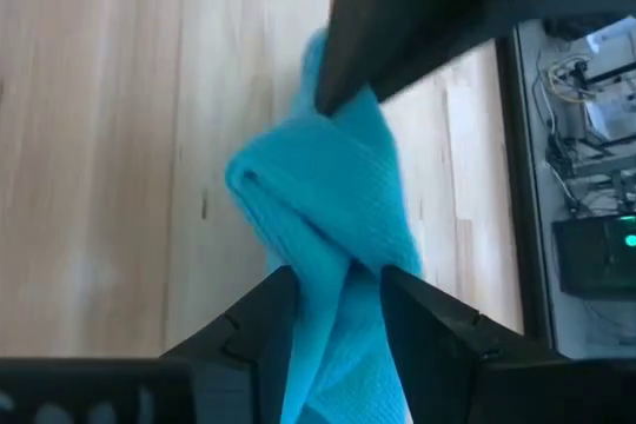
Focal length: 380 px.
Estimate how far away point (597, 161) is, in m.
2.615
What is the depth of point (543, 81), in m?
2.715
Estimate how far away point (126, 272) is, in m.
0.161
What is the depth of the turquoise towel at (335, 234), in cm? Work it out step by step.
Real size: about 3.9 cm
Edge pixels: (269, 250), (406, 218)
Size in the image = sqrt((406 - 269)^2 + (250 - 218)^2) = 141 px
Depth = focal length * real size / size in the image = 380 * 3.9 / 141 = 10.5 cm
